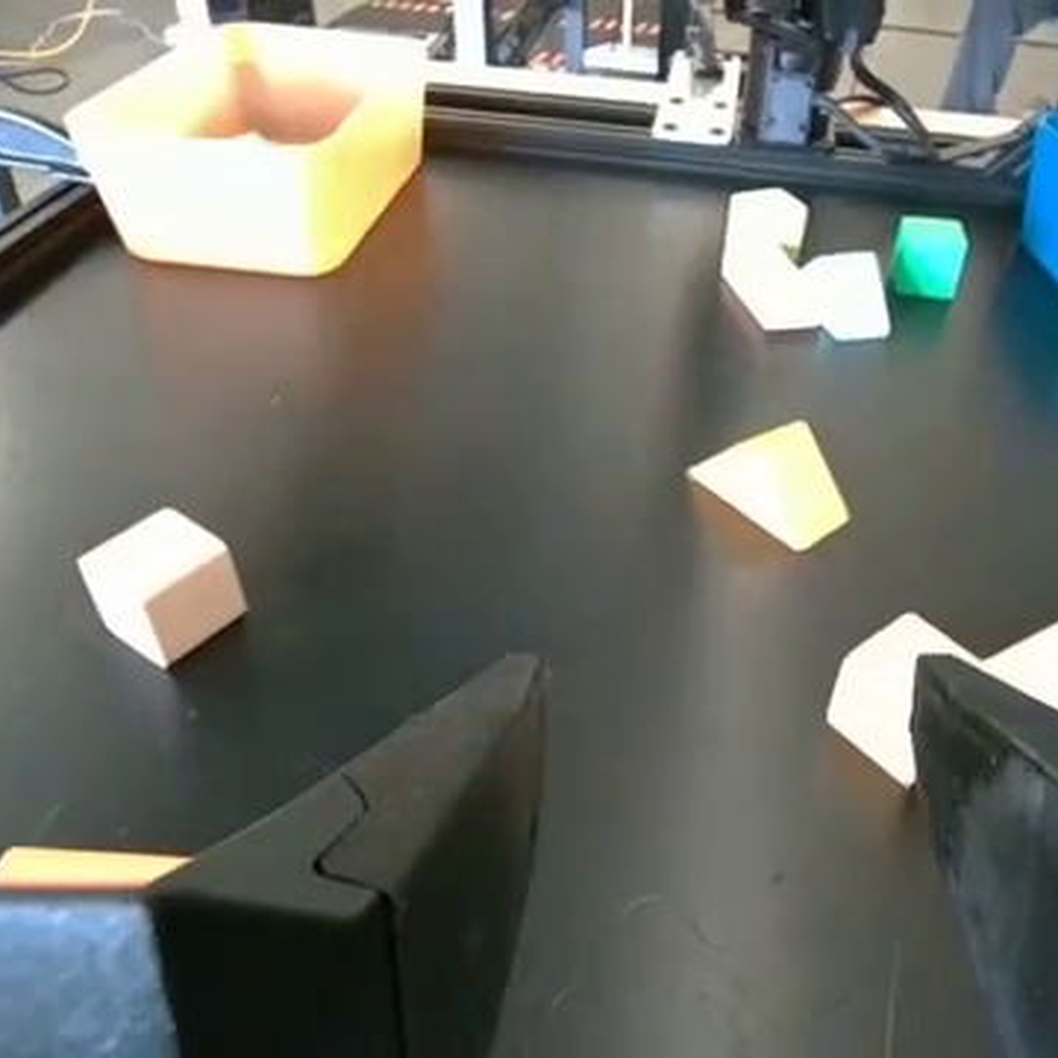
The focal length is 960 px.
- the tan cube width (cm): 4.4
